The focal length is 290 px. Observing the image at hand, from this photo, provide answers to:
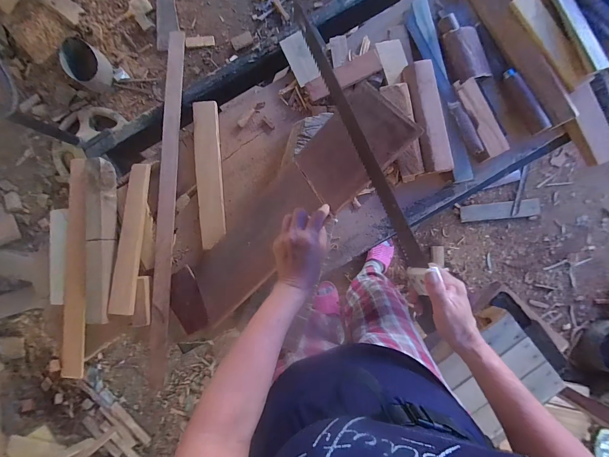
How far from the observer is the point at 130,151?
703 millimetres

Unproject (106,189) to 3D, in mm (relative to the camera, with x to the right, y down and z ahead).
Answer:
(-418, -83, 611)

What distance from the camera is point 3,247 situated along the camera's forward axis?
135.2 centimetres

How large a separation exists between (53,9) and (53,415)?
190.1cm

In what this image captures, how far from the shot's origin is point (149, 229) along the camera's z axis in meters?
0.628

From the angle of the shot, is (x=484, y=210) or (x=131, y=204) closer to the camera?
(x=131, y=204)

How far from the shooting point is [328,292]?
1246 millimetres

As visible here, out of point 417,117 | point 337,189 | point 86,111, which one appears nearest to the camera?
point 337,189

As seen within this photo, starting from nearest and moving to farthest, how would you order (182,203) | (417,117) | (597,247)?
(417,117), (182,203), (597,247)

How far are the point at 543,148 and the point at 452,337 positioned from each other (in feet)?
1.544

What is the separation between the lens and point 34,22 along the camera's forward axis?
4.231ft

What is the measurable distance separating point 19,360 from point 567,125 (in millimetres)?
2323

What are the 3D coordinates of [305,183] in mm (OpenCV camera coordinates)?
(2, -78, 503)

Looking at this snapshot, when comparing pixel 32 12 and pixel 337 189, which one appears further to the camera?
pixel 32 12

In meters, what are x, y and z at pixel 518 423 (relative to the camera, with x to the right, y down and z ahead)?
(0.248, 0.226, 0.337)

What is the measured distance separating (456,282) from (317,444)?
0.288m

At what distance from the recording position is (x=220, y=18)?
1373 millimetres

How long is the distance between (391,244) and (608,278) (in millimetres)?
889

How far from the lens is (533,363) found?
0.695 metres

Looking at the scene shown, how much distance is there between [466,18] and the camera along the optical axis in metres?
0.609

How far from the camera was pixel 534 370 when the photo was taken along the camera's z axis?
0.695 metres

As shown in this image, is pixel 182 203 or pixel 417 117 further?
pixel 182 203

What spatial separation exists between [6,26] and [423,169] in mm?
1970
